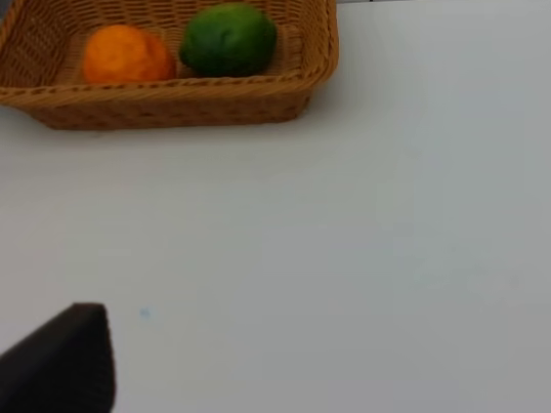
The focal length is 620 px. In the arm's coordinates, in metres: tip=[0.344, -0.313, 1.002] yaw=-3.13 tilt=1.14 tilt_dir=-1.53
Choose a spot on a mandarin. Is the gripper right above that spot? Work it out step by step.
Mandarin: pixel (126, 55)
Where the gripper would land: below the image
Offset right in the image ≈ -0.166 m
Offset up in the image ≈ 0.353 m
Image right, in the arm's axes = (cos(yaw), sin(yaw)) = (cos(-3.13), sin(-3.13)) = (-1.000, -0.012)
Image up, in the arm's axes = (-sin(yaw), cos(yaw)) = (0.012, -1.000)
Move = offset right × image right + offset up × image up = -0.166 × (-1.000, -0.012) + 0.353 × (0.012, -1.000) = (0.170, -0.351) m
New position = tip + move = (0.344, -0.313) + (0.170, -0.351) = (0.514, -0.664) m
Length of the move = √(0.170² + (-0.351)²) = 0.390 m
Lined up (within 0.02 m)? 0.390 ≥ 0.02, so no
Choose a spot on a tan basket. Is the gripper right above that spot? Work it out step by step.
Tan basket: pixel (154, 109)
Where the gripper would land: below the image
Offset right in the image ≈ -0.149 m
Offset up in the image ≈ 0.331 m
Image right, in the arm's axes = (cos(yaw), sin(yaw)) = (cos(-3.13), sin(-3.13)) = (-1.000, -0.012)
Image up, in the arm's axes = (-sin(yaw), cos(yaw)) = (0.012, -1.000)
Move = offset right × image right + offset up × image up = -0.149 × (-1.000, -0.012) + 0.331 × (0.012, -1.000) = (0.153, -0.329) m
New position = tip + move = (0.344, -0.313) + (0.153, -0.329) = (0.497, -0.642) m
Length of the move = √(0.153² + (-0.329)²) = 0.363 m
Lined up (within 0.02 m)? 0.363 ≥ 0.02, so no
